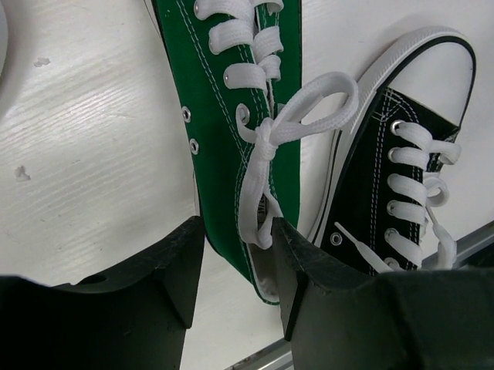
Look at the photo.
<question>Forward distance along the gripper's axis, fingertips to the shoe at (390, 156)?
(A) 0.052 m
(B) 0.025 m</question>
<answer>(A) 0.052 m</answer>
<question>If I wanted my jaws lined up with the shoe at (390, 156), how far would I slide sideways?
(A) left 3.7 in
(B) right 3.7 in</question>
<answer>(B) right 3.7 in</answer>
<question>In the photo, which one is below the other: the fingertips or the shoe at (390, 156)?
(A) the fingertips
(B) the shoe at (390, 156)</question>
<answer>(A) the fingertips</answer>
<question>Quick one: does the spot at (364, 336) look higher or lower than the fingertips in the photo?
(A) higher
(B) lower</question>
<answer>(B) lower</answer>
